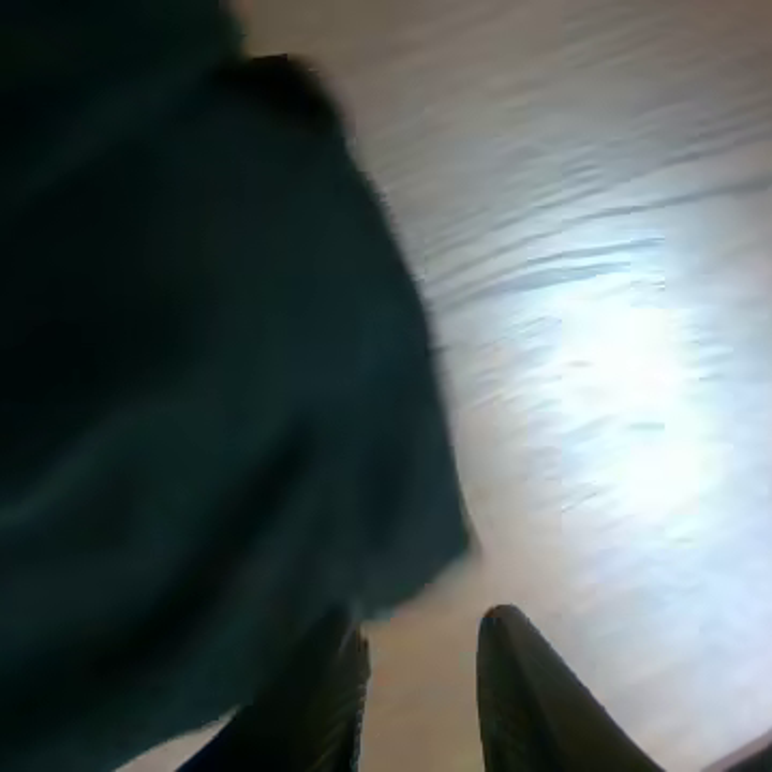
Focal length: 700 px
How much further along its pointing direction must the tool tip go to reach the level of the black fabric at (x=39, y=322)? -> 6 cm ahead.
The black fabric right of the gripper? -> no
